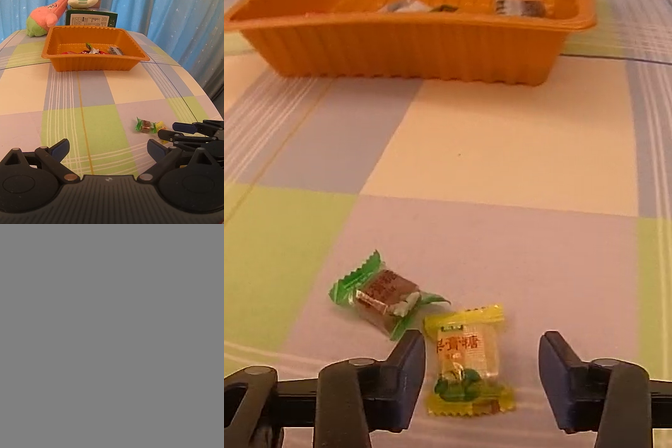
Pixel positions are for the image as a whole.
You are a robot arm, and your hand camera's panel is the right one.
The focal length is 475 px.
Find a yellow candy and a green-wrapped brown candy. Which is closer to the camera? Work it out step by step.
Yellow candy: pixel (467, 360), depth ≈ 16.8 cm
Green-wrapped brown candy: pixel (384, 293), depth ≈ 19.0 cm
Comparison: 16.8 < 19.0
Answer: yellow candy
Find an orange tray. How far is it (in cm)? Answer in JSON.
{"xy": [414, 51], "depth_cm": 30.5}
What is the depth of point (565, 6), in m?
0.332
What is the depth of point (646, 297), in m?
0.201
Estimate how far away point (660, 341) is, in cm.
18.6
